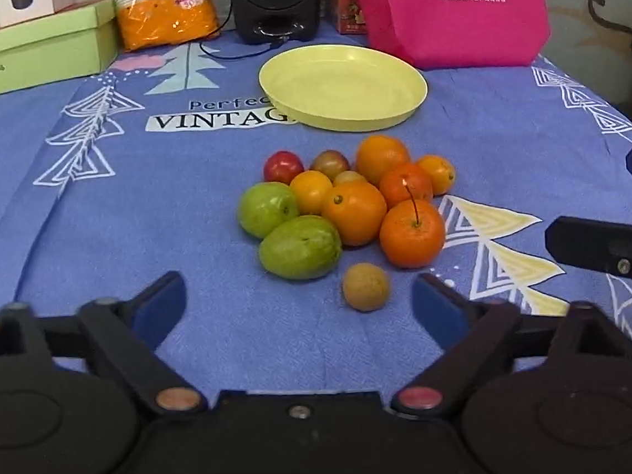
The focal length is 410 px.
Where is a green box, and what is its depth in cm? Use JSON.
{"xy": [74, 43], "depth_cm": 47.6}
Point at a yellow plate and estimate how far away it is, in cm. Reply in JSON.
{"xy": [342, 88], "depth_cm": 46.2}
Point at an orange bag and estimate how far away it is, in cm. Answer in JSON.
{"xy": [163, 5], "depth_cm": 54.4}
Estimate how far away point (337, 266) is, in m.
0.250
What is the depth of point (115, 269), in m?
0.245
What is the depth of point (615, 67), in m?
0.879
